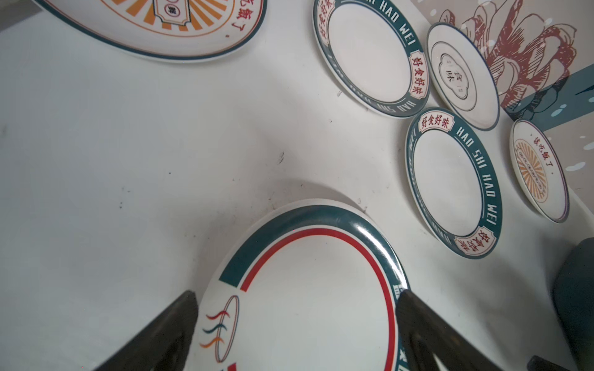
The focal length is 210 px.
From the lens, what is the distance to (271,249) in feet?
0.518

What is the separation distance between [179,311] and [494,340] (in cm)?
35.0

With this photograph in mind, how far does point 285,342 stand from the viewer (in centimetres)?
15.4

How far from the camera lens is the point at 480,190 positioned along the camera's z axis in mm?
294

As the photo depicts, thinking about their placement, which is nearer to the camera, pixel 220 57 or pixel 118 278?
pixel 118 278

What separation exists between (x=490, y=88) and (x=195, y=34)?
46.7 centimetres

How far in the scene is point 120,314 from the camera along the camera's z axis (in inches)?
4.77

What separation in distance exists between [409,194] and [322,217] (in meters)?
0.132

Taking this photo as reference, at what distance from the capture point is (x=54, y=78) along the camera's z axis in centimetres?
13.5

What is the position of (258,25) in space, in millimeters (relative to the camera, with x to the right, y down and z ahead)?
(-35, -135, 193)

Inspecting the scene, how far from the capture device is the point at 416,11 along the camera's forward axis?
0.353 meters

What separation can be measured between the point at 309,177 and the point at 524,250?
14.77 inches

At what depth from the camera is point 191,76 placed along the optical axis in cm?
17.2

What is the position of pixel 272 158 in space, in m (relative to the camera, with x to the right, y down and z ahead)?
(-0.021, -0.019, 0.184)

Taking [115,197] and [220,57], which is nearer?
[115,197]

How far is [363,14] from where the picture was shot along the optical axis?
274 mm

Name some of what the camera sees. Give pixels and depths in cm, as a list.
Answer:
- plate (315,257): 17.7 cm

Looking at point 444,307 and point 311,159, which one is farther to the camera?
point 444,307
